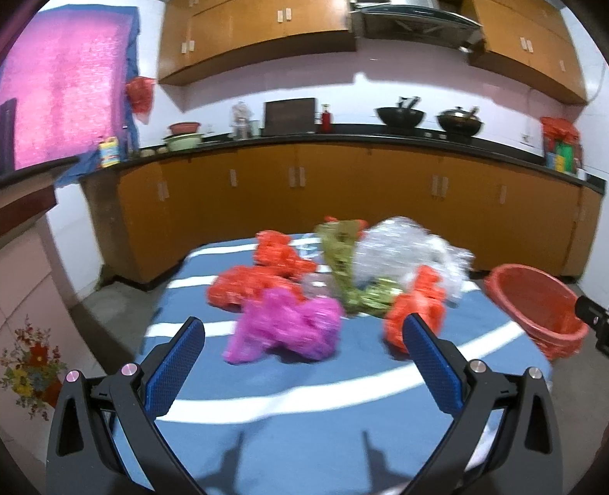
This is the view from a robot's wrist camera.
Operator: Tell me the distance between the point at (443, 102) and the tabletop at (289, 388). In inches, please.
Robot: 75.6 in
Operator: Along the viewing direction, how far away is the green-gold wrapper at (343, 264)? In inches, please.
Robot: 12.7 in
Operator: How much distance lies between the crumpled magenta plastic bag at (289, 326) and the orange bag at (417, 307), point to point? In inches, please.
Robot: 5.8 in
Operator: Say which is nearer to the lens: the point at (440, 144) or the crumpled magenta plastic bag at (289, 326).
Robot: the crumpled magenta plastic bag at (289, 326)
